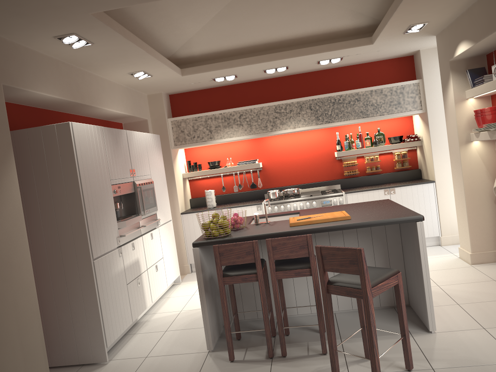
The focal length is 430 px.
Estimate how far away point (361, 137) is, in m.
7.194
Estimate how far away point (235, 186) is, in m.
7.707
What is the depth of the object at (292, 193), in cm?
732.9
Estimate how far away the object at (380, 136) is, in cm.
724.4
